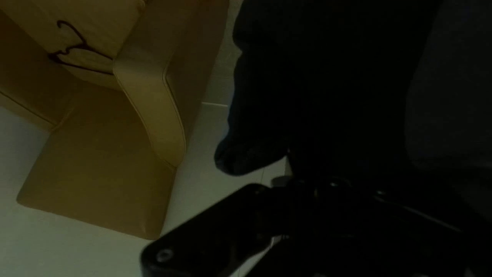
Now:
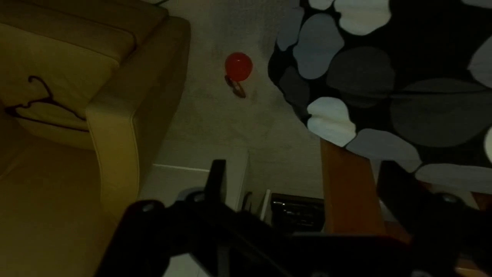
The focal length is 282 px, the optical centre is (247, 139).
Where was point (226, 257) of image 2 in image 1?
on the gripper
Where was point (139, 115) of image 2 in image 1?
[173, 71]
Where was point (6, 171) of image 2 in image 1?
[64, 118]
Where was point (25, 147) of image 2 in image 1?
[76, 93]
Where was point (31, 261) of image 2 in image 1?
[100, 201]
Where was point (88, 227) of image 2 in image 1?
[144, 171]
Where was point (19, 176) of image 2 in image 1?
[76, 122]
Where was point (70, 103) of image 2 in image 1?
[105, 49]
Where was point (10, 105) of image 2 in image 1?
[51, 52]
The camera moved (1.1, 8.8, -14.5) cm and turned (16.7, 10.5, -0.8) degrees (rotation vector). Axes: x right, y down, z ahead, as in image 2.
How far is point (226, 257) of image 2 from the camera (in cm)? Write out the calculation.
Same point in image 1: it moves with the camera, so can't triangulate
Depth ≈ 9.8 cm
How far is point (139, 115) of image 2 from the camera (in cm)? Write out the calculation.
Same point in image 1: (173, 71)
Lens distortion: small
With the camera's turn undone = (173, 71) rotated by (-16.7, -10.5, 0.8) degrees = (117, 152)
Disparity in y = 152 - 115 = 37 px
Pixels from centre = 152 - 139 = 13 px
Depth = (focal length × move down - pixels from centre × move ahead) / disparity = (282 × 8.8 - 13 × (-14.5)) / 37 = (2481.6 - (-188.5)) / 37 = 2670.1 / 37 = 72.2 cm
